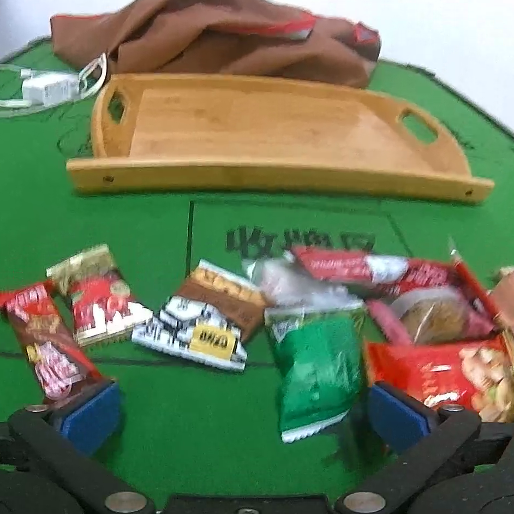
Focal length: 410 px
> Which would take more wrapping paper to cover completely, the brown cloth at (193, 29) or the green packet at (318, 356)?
The brown cloth.
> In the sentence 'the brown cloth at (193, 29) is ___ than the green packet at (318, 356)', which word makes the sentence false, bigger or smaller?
Smaller.
